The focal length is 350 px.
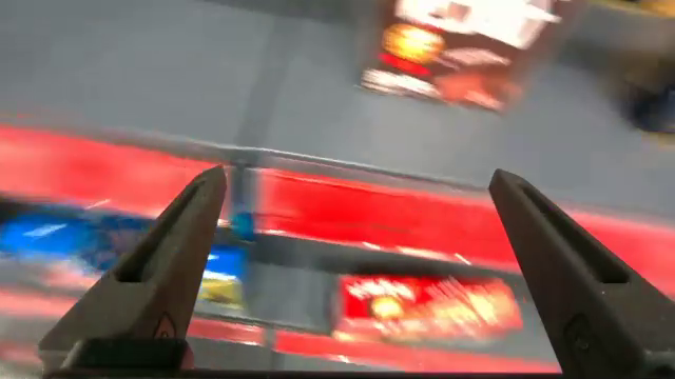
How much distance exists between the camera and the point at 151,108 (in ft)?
0.63

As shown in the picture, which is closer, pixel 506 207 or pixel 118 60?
pixel 506 207

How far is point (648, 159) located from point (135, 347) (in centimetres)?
28.4

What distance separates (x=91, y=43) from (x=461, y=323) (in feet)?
1.57

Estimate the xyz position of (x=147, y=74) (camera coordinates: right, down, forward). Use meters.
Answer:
(-0.113, -0.069, 0.205)

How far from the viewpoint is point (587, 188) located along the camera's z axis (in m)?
0.20

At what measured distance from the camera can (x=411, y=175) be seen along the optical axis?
0.19 metres

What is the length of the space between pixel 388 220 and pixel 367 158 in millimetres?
38

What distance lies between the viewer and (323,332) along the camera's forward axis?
503mm

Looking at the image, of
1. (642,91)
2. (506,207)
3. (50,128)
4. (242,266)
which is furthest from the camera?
(242,266)

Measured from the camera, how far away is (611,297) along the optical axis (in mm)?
72

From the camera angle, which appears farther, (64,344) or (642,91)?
(642,91)

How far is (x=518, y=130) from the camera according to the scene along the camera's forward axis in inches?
8.50

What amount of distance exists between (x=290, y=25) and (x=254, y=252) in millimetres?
390

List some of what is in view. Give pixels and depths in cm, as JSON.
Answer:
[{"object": "red strip", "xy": [422, 221], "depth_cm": 19.6}]

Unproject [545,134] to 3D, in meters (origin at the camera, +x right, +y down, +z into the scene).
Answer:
(0.133, -0.035, 0.217)

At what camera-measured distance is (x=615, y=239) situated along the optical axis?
0.646 feet

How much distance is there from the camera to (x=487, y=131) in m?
0.21
